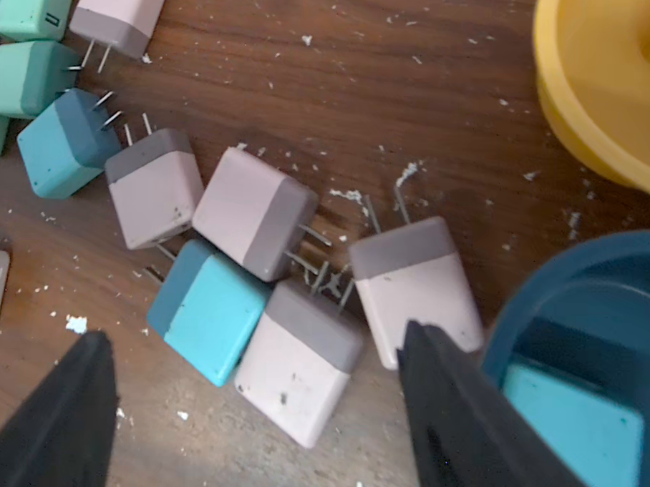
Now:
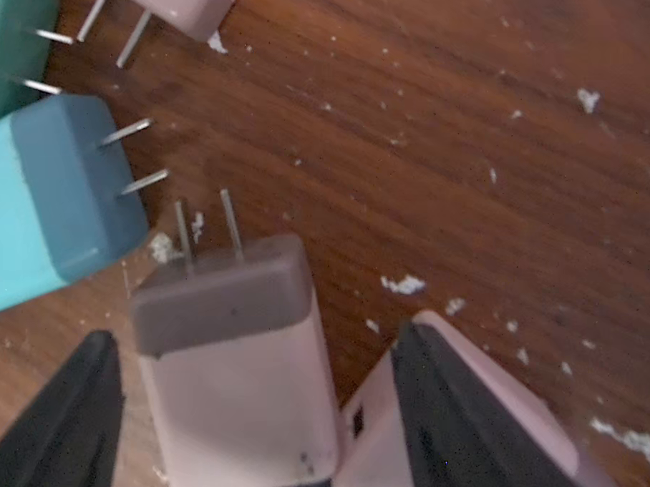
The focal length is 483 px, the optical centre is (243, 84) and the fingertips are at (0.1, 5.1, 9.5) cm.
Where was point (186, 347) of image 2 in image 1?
[126, 174]
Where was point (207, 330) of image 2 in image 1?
[134, 165]
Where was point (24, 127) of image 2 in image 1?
[59, 103]
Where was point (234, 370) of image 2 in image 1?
[145, 179]
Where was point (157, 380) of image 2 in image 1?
[116, 192]
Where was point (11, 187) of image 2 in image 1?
[55, 128]
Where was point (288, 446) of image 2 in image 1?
[169, 206]
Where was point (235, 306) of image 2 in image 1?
[144, 151]
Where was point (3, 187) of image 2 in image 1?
[52, 129]
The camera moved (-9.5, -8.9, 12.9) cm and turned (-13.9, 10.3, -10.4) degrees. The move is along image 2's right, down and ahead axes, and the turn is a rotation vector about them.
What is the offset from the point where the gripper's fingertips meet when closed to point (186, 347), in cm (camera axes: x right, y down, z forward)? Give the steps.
Same point in image 1: (126, 174)
Lens distortion: small
Corrected for the turn = (126, 174) rotated by (13.9, -10.3, 10.4) degrees = (26, 26)
Disparity in y = 26 - 347 = -321 px
Pixels from centre = 26 - 84 = -58 px
Depth = (focal length · move down - pixels from centre · move ahead) / disparity = (483 · (-8.9) - (-58) · 12.9) / (-321) = (-4298.7 - (-748.2)) / (-321) = -3550.5 / (-321) = 11.1 cm
Right of the camera ≈ -1.3 cm
Down from the camera ≈ 5.7 cm
Offset = (right, down, depth) - fingertips = (-1.3, 5.7, 11.1) - (0.1, 5.1, 9.5) = (-1.4, 0.6, 1.6) cm
Between the fingers? maybe
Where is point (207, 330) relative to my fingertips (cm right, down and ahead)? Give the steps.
Same point in image 1: (134, 165)
Lens distortion: small
Corrected for the turn = (134, 165) rotated by (13.9, -10.3, 10.4) degrees = (36, 18)
Disparity in y = 18 - 330 = -312 px
Pixels from centre = 18 - 84 = -66 px
Depth = (focal length · move down - pixels from centre · move ahead) / disparity = (483 · (-8.9) - (-66) · 12.9) / (-312) = (-4298.7 - (-851.4)) / (-312) = -3447.3 / (-312) = 11.0 cm
Right of the camera ≈ -0.8 cm
Down from the camera ≈ 5.3 cm
Offset = (right, down, depth) - fingertips = (-0.8, 5.3, 11.0) - (0.1, 5.1, 9.5) = (-0.9, 0.2, 1.5) cm
Between the fingers? maybe
